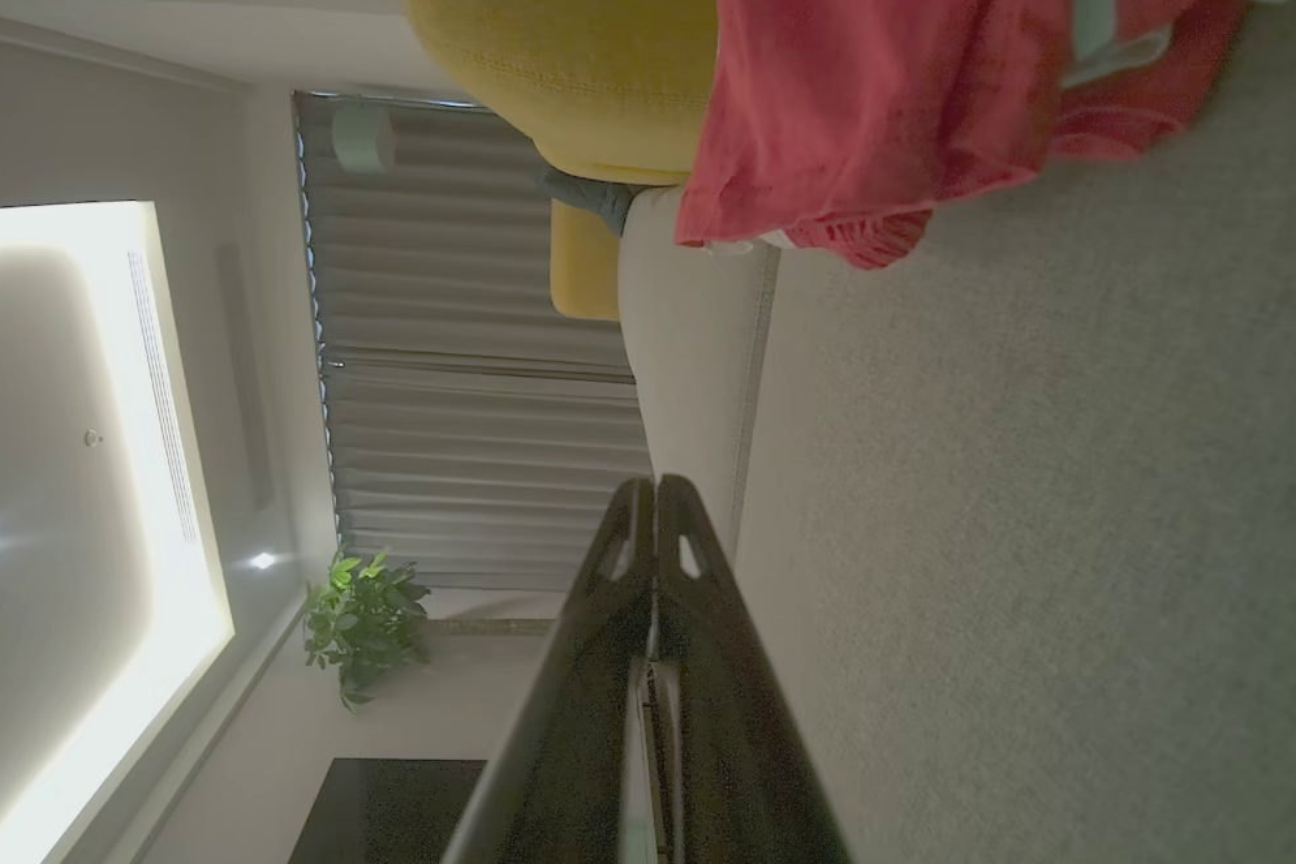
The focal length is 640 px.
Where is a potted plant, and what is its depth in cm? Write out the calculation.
Location: (362, 623)
Edges: (307, 656), (415, 583)
Span in pixels = sqrt((415 - 307)^2 + (656 - 583)^2) = 130 px
Physical span ≈ 71.1 cm
Distance from the camera = focal length * physical span / span in pixels = 640 * 71.1 / 130 = 350.0 cm
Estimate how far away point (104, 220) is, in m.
2.447
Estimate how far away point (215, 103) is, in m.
3.142
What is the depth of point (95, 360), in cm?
245.2
